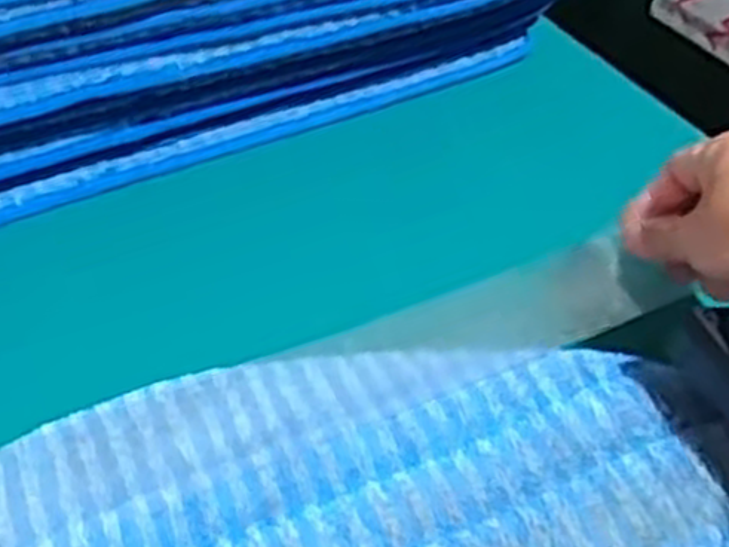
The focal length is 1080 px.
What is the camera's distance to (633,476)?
0.460m

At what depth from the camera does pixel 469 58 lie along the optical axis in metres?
0.700

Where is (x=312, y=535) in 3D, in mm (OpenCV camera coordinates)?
(-21, 98, 415)

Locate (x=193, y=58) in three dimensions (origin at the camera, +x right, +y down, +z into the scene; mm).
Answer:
(-91, -114, 566)

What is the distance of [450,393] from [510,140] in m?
0.328

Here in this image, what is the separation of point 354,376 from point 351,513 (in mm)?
70

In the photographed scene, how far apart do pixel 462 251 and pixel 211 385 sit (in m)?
0.368

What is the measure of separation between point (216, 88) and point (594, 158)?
268mm

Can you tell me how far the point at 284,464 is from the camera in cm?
43.5

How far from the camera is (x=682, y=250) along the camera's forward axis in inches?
19.53

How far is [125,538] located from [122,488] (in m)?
0.022

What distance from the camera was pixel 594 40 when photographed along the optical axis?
885 mm

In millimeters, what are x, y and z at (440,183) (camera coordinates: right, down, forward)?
(48, -64, 792)

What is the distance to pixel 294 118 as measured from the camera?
65.0cm

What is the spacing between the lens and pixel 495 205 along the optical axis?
0.782 m

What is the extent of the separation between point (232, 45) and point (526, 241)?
0.939ft

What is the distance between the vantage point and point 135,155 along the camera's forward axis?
59.7cm

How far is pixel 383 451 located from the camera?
0.449 meters
